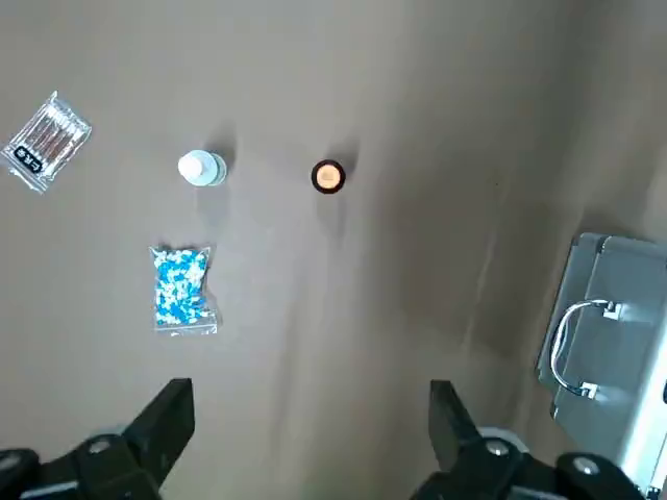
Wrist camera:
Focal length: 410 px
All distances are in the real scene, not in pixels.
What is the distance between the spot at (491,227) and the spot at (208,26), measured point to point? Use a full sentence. As the crow flies, the spot at (491,227) to the spot at (208,26) is 0.497 m.
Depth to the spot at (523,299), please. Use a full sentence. The image puts the spot at (523,299) at a depth of 0.634 m.
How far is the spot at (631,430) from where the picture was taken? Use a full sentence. The spot at (631,430) lies at roughly 0.387 m from the camera.
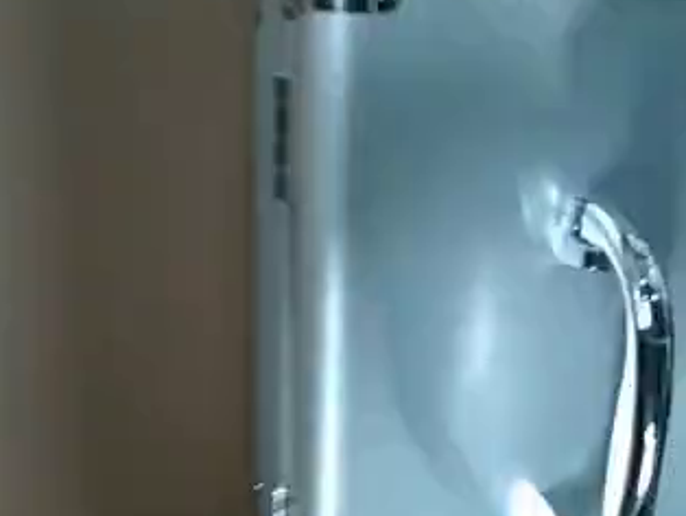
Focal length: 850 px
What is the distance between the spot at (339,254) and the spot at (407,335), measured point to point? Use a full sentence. As the crow flies, the spot at (339,254) to the spot at (407,335) is 0.029 m.
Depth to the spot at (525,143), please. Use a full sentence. The image puts the spot at (525,143) at a depth of 0.220 m.
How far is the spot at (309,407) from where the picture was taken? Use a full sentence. The spot at (309,407) lies at roughly 0.234 m from the camera.
